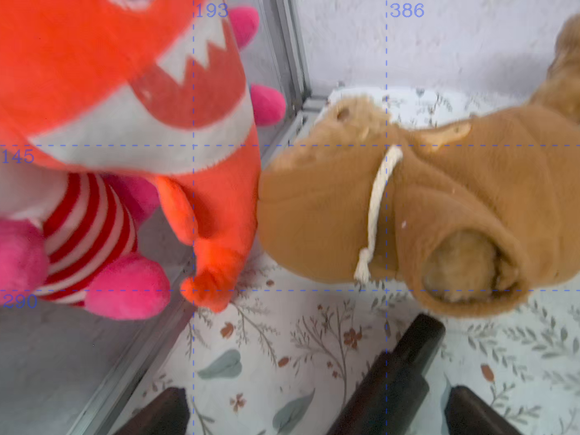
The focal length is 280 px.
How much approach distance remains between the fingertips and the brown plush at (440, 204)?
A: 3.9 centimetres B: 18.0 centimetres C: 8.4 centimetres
A
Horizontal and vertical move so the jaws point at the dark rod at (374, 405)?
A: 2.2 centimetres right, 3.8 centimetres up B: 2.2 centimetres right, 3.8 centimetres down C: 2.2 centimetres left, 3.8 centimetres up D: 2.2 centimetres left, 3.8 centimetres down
B
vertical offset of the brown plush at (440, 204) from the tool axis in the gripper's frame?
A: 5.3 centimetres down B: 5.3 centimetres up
B
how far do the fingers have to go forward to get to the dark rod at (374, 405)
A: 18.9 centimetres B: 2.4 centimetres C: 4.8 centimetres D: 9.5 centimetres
B
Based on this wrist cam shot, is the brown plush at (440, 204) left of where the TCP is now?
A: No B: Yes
A
